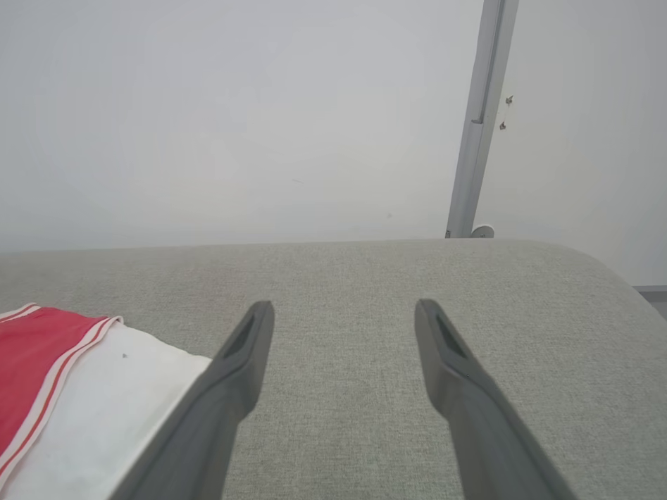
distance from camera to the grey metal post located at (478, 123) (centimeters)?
53.3 centimeters
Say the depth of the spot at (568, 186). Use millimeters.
588 millimeters
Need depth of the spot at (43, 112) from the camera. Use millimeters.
478 millimeters
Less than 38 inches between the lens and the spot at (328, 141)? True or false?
True
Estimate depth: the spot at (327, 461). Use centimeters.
21.0 centimeters
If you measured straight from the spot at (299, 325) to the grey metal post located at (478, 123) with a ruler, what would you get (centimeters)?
43.0 centimeters
